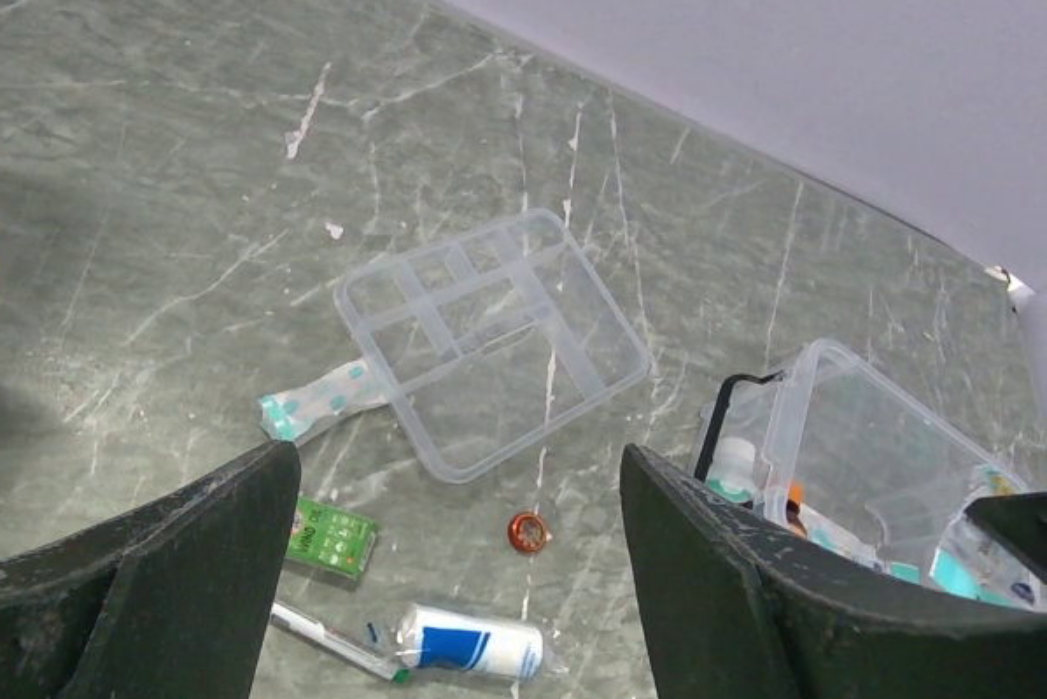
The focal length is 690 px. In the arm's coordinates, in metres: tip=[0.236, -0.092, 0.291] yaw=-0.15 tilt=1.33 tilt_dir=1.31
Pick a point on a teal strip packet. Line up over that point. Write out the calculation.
Teal strip packet: pixel (321, 402)
Where the gripper would land: (283, 606)
Error right in the picture ≈ 0.004 m
Error up in the picture ≈ 0.117 m
Picture right, in the arm's axes = (cos(yaw), sin(yaw)) = (cos(-0.15), sin(-0.15)) = (0.989, -0.149)
Picture up, in the arm's axes = (-sin(yaw), cos(yaw)) = (0.149, 0.989)
Move = error right × picture right + error up × picture up = 0.004 × (0.989, -0.149) + 0.117 × (0.149, 0.989) = (0.021, 0.115) m
Target = tip + move = (0.236, -0.092) + (0.021, 0.115) = (0.257, 0.023) m
Distance to move = √(0.021² + 0.115²) = 0.117 m
Lined up before the move (within 0.02 m)? 0.117 ≥ 0.02, so no
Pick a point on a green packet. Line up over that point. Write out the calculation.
Green packet: pixel (331, 536)
Where the gripper would land: (283, 606)
Error right in the picture ≈ 0.019 m
Error up in the picture ≈ 0.036 m
Picture right, in the arm's axes = (cos(yaw), sin(yaw)) = (cos(-0.15), sin(-0.15)) = (0.989, -0.149)
Picture up, in the arm's axes = (-sin(yaw), cos(yaw)) = (0.149, 0.989)
Move = error right × picture right + error up × picture up = 0.019 × (0.989, -0.149) + 0.036 × (0.149, 0.989) = (0.024, 0.033) m
Target = tip + move = (0.236, -0.092) + (0.024, 0.033) = (0.260, -0.059) m
Distance to move = √(0.024² + 0.033²) = 0.041 m
Lined up before the move (within 0.02 m)? 0.041 ≥ 0.02, so no
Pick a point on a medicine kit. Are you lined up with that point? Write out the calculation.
Medicine kit: pixel (864, 414)
Where the gripper would land: (283, 606)
Error right in the picture ≈ 0.379 m
Error up in the picture ≈ 0.145 m
Picture right, in the arm's axes = (cos(yaw), sin(yaw)) = (cos(-0.15), sin(-0.15)) = (0.989, -0.149)
Picture up, in the arm's axes = (-sin(yaw), cos(yaw)) = (0.149, 0.989)
Move = error right × picture right + error up × picture up = 0.379 × (0.989, -0.149) + 0.145 × (0.149, 0.989) = (0.396, 0.087) m
Target = tip + move = (0.236, -0.092) + (0.396, 0.087) = (0.632, -0.005) m
Distance to move = √(0.396² + 0.087²) = 0.405 m
Lined up (within 0.02 m)? 0.405 ≥ 0.02, so no
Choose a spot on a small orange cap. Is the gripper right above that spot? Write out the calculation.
Small orange cap: pixel (527, 529)
Where the gripper would land: (283, 606)
Error right in the picture ≈ 0.148 m
Error up in the picture ≈ 0.056 m
Picture right, in the arm's axes = (cos(yaw), sin(yaw)) = (cos(-0.15), sin(-0.15)) = (0.989, -0.149)
Picture up, in the arm's axes = (-sin(yaw), cos(yaw)) = (0.149, 0.989)
Move = error right × picture right + error up × picture up = 0.148 × (0.989, -0.149) + 0.056 × (0.149, 0.989) = (0.155, 0.033) m
Target = tip + move = (0.236, -0.092) + (0.155, 0.033) = (0.391, -0.059) m
Distance to move = √(0.155² + 0.033²) = 0.158 m
Lined up (within 0.02 m)? 0.158 ≥ 0.02, so no
